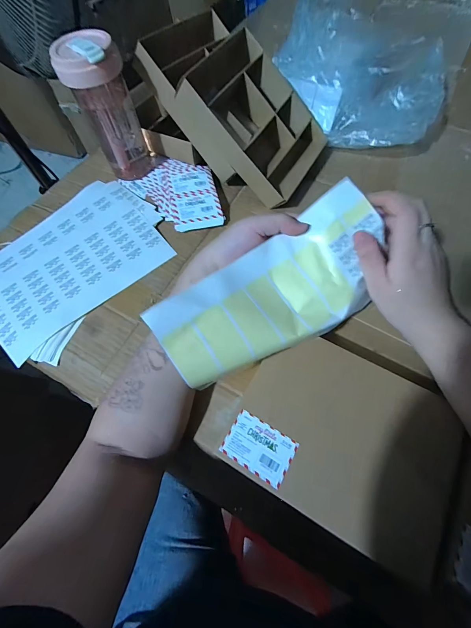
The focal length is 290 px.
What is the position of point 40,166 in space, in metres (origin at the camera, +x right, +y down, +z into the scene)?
(-0.472, -0.359, 0.711)

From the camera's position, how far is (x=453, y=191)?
1.584ft

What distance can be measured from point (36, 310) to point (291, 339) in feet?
1.128

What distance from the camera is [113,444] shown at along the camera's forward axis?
27.1 centimetres

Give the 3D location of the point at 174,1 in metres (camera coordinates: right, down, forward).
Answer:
(-0.258, -1.315, 1.234)

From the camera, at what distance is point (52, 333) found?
1.259ft

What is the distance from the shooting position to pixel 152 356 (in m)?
0.302

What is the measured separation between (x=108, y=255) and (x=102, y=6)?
1359 millimetres

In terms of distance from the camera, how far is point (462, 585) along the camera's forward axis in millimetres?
231

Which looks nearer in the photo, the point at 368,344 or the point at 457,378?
the point at 457,378

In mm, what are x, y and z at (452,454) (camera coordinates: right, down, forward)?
(202, 131, 273)

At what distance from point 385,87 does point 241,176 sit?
29.7cm

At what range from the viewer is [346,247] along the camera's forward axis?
12.12 inches

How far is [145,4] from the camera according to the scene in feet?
3.933

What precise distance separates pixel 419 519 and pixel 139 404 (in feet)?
0.890

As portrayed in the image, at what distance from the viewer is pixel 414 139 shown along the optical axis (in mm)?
456

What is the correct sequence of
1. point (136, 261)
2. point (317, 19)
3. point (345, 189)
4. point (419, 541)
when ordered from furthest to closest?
point (317, 19), point (136, 261), point (345, 189), point (419, 541)

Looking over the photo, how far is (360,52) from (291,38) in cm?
12.1

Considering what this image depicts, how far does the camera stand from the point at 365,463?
0.283 metres

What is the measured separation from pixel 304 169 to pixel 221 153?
13.9cm

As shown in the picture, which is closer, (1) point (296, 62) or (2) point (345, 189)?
(2) point (345, 189)

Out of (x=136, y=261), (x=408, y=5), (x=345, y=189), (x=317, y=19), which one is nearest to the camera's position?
(x=345, y=189)

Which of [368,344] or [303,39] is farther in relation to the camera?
[303,39]
